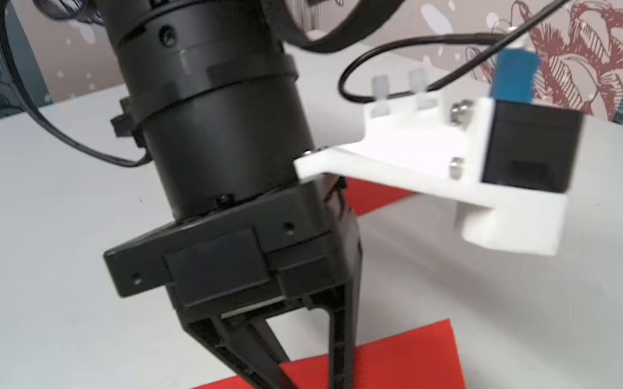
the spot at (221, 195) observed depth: 0.143 meters
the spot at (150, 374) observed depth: 0.260 meters
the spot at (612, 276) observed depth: 0.308 meters
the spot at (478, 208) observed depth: 0.144 meters
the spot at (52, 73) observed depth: 0.637 meters
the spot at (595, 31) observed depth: 0.535 meters
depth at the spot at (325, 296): 0.155 meters
